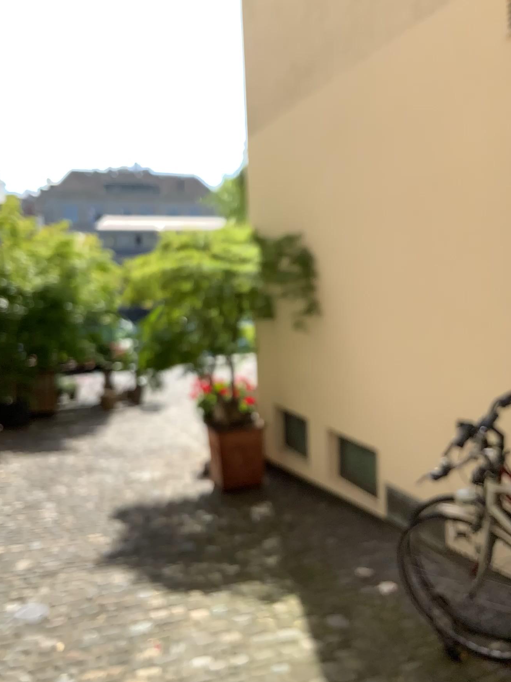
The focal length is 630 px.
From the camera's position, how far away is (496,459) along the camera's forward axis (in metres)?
2.31

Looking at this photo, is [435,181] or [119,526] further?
[119,526]

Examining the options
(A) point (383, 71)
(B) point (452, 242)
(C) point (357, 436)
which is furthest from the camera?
(C) point (357, 436)

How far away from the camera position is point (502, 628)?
2.43 meters

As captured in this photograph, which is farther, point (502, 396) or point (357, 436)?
point (357, 436)

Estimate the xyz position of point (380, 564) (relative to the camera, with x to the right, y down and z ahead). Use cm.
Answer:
(72, 129, 365)

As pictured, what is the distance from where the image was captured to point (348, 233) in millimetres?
4406

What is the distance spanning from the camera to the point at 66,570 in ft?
12.5

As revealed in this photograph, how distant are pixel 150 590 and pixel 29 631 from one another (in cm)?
65

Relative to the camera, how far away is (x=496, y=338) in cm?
309

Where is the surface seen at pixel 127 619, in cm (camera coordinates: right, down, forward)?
(-63, 137, 311)

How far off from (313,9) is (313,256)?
70.7 inches

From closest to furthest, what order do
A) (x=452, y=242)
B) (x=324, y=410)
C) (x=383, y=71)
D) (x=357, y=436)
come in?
(x=452, y=242) < (x=383, y=71) < (x=357, y=436) < (x=324, y=410)

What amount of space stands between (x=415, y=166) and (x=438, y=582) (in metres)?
2.26

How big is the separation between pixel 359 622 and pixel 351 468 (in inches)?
66.9

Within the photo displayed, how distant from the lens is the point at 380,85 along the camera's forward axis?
154 inches

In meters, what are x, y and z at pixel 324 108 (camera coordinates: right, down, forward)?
(0.51, -1.69, 4.60)

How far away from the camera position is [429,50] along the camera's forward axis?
11.3 feet

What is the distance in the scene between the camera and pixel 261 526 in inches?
176

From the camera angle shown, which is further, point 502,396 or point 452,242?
point 452,242

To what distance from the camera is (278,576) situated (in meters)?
3.58

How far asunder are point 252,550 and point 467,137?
8.92ft

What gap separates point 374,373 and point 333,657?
1.96 m
